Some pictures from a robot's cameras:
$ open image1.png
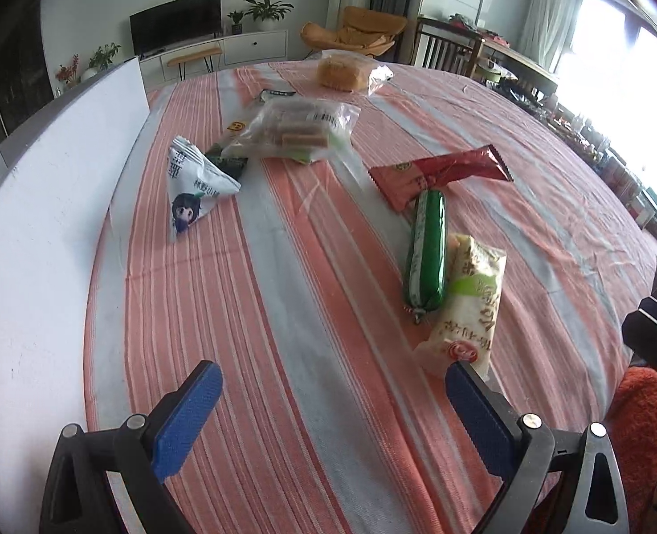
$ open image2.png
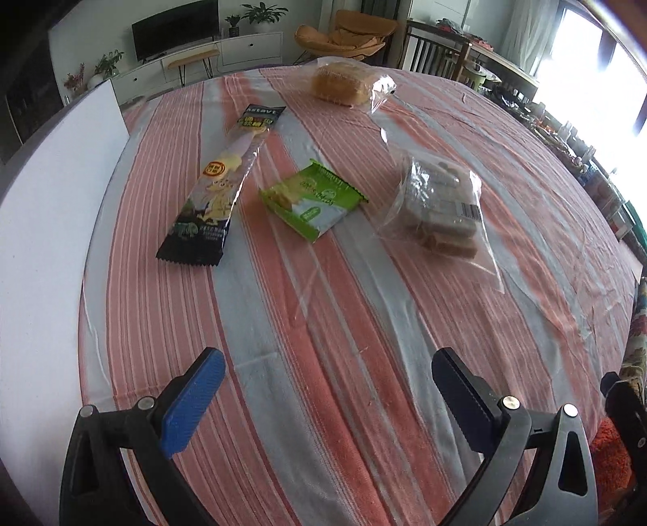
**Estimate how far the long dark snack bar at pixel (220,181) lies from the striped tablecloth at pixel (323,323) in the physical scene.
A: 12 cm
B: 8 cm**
A: 12 cm

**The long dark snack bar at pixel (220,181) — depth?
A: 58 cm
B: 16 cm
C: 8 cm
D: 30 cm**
B: 16 cm

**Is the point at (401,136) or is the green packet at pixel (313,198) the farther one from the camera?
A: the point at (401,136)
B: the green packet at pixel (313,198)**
A: the point at (401,136)

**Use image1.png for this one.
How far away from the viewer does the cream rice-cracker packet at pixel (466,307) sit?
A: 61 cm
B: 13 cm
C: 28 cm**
B: 13 cm

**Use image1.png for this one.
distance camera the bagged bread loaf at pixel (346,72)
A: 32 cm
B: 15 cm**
A: 32 cm

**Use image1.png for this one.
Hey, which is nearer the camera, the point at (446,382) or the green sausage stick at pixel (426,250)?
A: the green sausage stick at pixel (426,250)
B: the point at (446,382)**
B: the point at (446,382)

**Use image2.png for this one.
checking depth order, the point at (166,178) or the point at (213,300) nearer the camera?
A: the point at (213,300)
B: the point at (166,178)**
A: the point at (213,300)

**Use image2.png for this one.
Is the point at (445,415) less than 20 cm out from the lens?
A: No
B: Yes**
B: Yes

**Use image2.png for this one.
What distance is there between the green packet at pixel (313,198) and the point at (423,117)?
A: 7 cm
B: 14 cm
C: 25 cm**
C: 25 cm

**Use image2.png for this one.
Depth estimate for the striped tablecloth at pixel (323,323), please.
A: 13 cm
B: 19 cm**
A: 13 cm

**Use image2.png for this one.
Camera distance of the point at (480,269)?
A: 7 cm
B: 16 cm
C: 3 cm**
B: 16 cm

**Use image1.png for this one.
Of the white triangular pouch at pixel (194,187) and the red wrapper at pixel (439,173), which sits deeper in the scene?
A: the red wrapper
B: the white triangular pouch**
A: the red wrapper

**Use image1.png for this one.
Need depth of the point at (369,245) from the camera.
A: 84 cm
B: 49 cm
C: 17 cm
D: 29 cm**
C: 17 cm

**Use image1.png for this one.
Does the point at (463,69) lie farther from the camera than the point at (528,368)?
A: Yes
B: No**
A: Yes

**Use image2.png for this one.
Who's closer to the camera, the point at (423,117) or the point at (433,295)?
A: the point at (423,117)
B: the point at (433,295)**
B: the point at (433,295)

